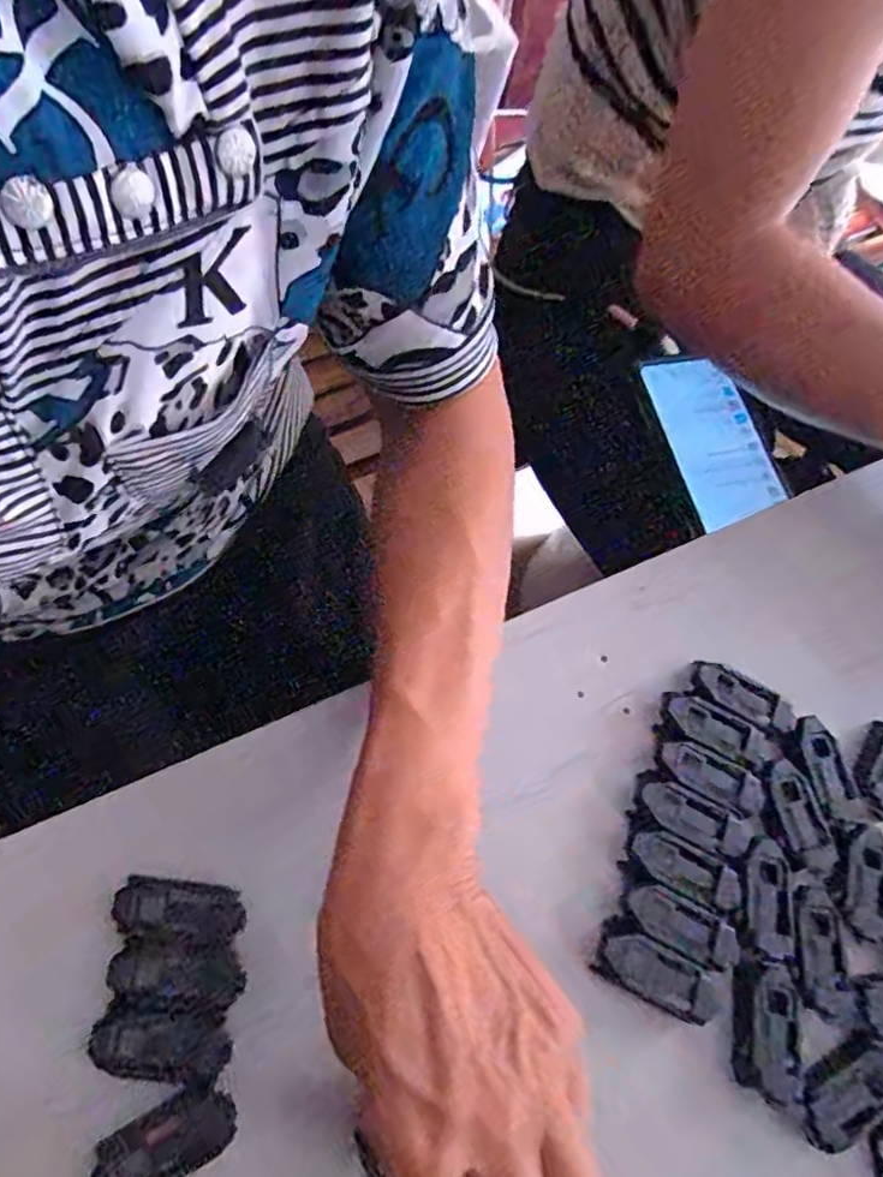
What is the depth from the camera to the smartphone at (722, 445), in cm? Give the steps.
Opposite edges: (677, 356), (746, 518)
True size parallel to the image plane ~ 13.1 cm
Size in pixels = sqrt((746 - 677)**2 + (518 - 356)**2) = 176 px
Focal length ~ 680 px
Depth = focal length * true size / size in pixels = 680 * 13.1 / 176 = 50.6 cm
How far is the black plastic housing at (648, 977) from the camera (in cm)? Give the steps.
Opposite edges: (598, 938), (716, 1014)
True size parallel to the image plane ~ 5.8 cm
Size in pixels = sqrt((716 - 598)**2 + (1014 - 938)**2) = 140 px
Depth = focal length * true size / size in pixels = 680 * 5.8 / 140 = 28.2 cm
